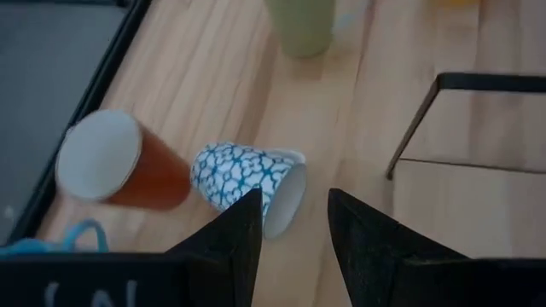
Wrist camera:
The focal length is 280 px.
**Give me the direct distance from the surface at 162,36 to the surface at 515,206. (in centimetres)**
around 52.8 cm

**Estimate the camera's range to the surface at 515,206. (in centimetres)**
around 23.6 cm

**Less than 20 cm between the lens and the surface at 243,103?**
no

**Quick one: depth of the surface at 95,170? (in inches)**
around 10.0 in

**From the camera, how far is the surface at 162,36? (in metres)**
around 0.471 m

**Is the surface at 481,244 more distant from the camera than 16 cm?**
yes

